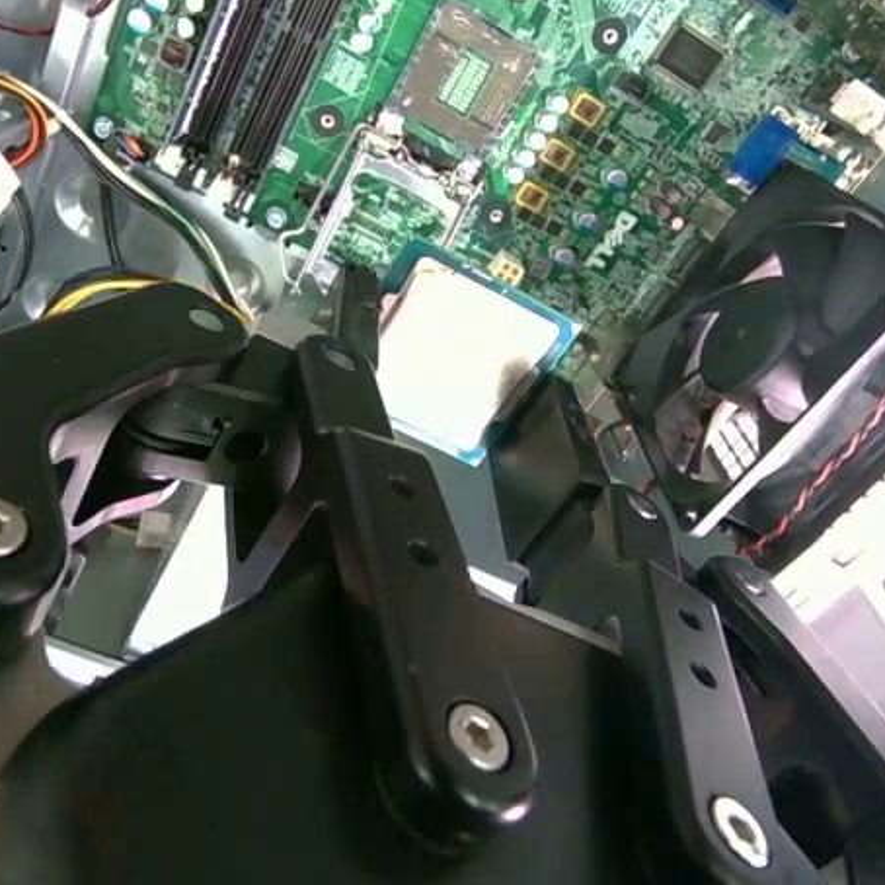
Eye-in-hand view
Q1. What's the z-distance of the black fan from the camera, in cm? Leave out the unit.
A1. 21.2

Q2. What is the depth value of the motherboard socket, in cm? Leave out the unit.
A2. 27.9

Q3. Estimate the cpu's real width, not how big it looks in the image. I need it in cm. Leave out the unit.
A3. 3.2

